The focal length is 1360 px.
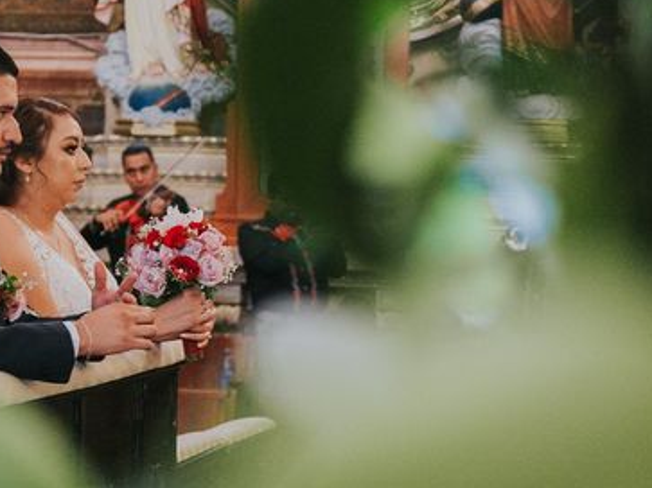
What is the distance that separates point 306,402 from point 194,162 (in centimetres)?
759

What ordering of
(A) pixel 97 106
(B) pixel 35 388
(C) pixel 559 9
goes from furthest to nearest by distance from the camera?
(A) pixel 97 106
(B) pixel 35 388
(C) pixel 559 9

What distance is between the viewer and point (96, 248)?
18.8ft

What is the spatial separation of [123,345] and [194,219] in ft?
1.42

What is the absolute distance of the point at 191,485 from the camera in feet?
7.73

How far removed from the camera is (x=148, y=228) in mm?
2712

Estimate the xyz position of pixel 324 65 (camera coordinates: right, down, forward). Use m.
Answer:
(0.00, -0.03, 0.21)

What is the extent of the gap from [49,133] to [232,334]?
2888mm

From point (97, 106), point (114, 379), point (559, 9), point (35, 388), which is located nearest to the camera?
point (559, 9)

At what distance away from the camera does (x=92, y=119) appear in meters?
8.33

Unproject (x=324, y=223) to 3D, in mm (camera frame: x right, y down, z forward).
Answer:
(0, -3, 222)

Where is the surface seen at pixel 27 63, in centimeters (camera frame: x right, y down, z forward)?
(-185, -112, 846)

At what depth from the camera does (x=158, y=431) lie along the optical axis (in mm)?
2545

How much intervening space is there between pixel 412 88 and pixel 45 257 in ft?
9.48

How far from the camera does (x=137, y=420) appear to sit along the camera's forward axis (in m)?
2.45

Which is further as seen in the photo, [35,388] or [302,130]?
[35,388]

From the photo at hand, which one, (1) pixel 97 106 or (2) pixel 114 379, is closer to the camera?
(2) pixel 114 379

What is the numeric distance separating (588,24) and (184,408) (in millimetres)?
3505

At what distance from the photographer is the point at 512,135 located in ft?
0.68

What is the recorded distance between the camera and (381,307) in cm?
22

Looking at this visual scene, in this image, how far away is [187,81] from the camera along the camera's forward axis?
0.29 meters

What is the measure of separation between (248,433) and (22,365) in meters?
1.70
